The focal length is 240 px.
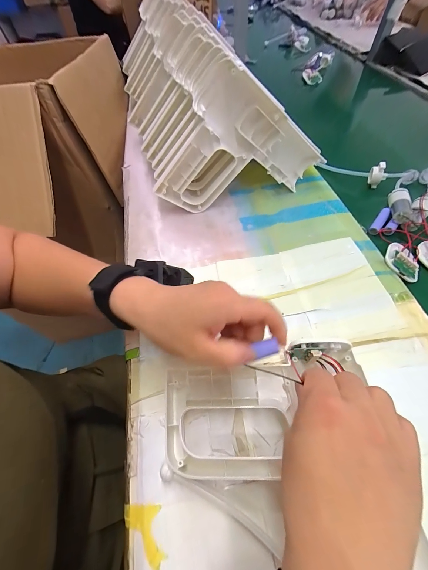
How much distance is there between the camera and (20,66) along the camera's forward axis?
0.641 metres

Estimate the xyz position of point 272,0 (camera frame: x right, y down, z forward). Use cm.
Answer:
(30.2, -147.3, 123.5)

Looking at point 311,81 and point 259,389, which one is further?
point 311,81

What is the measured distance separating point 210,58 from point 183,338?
343mm

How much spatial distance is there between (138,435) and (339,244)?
33.3 cm

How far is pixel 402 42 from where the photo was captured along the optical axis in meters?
0.668

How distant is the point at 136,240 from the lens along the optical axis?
0.359 meters

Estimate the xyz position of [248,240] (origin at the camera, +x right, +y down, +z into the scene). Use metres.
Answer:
(0.052, -0.066, 0.353)

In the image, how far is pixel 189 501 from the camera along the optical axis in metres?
0.199

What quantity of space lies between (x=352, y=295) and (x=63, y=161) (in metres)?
0.523

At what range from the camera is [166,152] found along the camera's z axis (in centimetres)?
37.0

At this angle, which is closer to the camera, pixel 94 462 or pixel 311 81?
pixel 94 462

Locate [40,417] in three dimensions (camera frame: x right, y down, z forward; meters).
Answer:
(-0.133, 0.102, 0.184)

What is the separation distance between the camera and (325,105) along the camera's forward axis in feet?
4.865

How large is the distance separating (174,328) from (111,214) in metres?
0.449

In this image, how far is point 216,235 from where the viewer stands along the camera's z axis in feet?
1.184

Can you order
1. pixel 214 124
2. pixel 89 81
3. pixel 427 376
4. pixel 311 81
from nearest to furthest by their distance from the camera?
pixel 427 376 < pixel 214 124 < pixel 89 81 < pixel 311 81

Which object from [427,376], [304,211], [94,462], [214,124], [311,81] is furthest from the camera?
[311,81]

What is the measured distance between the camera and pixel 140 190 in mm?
431

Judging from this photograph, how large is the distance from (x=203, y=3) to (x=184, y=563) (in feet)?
3.808

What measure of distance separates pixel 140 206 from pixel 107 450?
35.0cm

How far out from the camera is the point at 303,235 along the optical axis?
349mm

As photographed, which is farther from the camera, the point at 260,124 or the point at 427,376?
the point at 260,124
